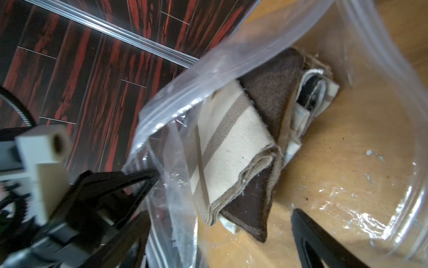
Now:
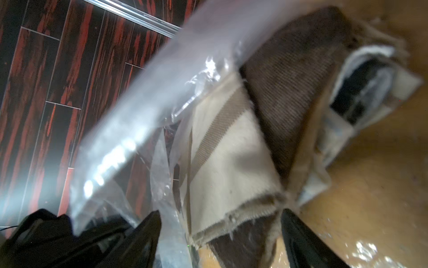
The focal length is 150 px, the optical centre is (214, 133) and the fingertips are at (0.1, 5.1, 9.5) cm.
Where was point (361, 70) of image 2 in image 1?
[310, 81]
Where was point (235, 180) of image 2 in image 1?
[245, 148]
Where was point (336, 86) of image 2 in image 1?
[298, 90]
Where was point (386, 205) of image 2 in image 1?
[332, 157]
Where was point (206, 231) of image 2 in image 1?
[221, 198]
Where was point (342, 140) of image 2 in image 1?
[305, 120]
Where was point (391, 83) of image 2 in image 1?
[325, 88]
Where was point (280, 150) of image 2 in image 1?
[271, 126]
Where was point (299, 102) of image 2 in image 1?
[280, 98]
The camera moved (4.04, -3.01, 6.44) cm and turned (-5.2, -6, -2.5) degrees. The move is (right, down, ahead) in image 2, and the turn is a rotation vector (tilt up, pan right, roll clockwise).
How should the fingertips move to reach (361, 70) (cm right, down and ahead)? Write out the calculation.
In image 1: (310, 81)
Lens distortion: small, but non-square pixels can throw off triangulation
Estimated depth ≈ 9.8 cm
Right of the camera ≈ 9.6 cm
Down from the camera ≈ -3.9 cm
Offset = (right, down, depth) - fingertips = (9.6, -3.9, 9.8) - (0.1, 5.1, 9.5) = (9.5, -9.0, 0.3) cm
If I closed now, would that point be between the fingertips? no
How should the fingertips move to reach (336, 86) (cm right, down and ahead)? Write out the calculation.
In image 1: (298, 90)
Lens distortion: small
With the camera's turn undone = (298, 90) rotated by (5.2, 6, 2.5) degrees = (325, 76)
Parallax in x = 325 - 336 = -11 px
Pixels from centre = 325 - 214 = 111 px
Depth = (focal length × move right - pixels from centre × move ahead) / parallax = (150 × 4.04 - 111 × 6.44) / (-11) = (606 - 714.84) / (-11) = -108.84 / (-11) = 9.9 cm
Right of the camera ≈ 8.0 cm
Down from the camera ≈ -2.9 cm
Offset = (right, down, depth) - fingertips = (8.0, -2.9, 9.9) - (0.1, 5.1, 9.5) = (7.9, -8.0, 0.4) cm
If I closed now, would that point be between the fingertips? no
